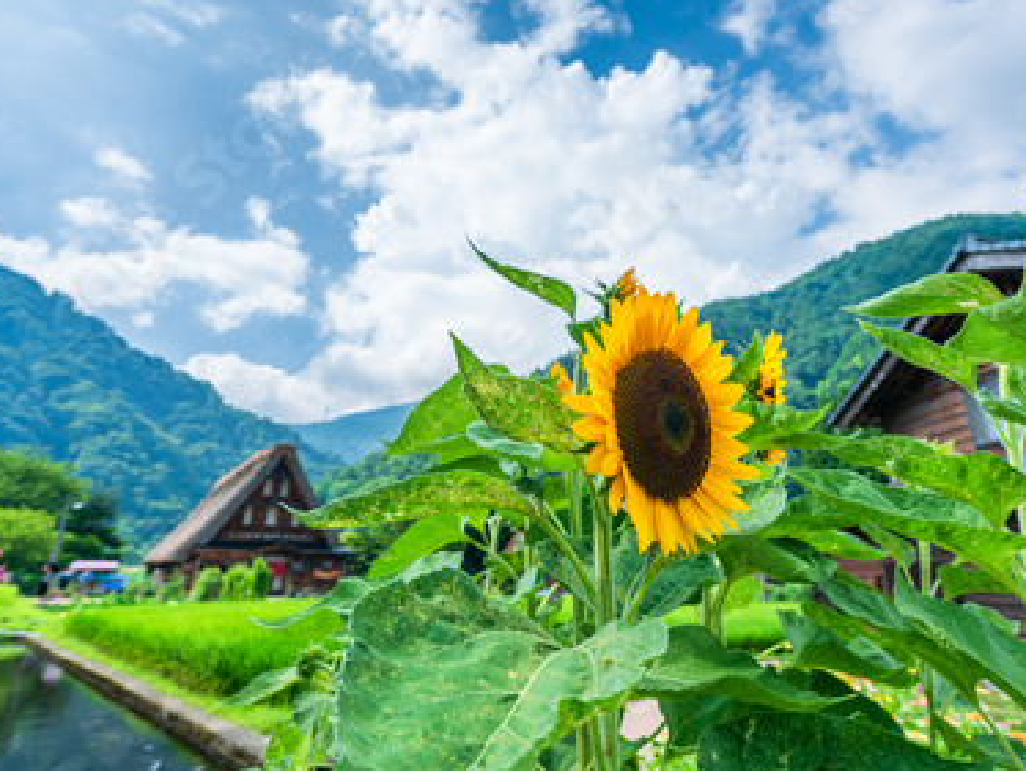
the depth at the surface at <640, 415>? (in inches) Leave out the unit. 22.6
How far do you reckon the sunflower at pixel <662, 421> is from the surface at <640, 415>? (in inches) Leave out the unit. 0.7
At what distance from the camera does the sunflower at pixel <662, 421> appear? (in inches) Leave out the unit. 22.8
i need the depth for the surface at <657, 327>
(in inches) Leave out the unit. 23.7
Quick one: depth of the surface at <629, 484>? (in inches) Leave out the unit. 22.2
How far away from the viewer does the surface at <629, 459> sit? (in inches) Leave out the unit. 22.4
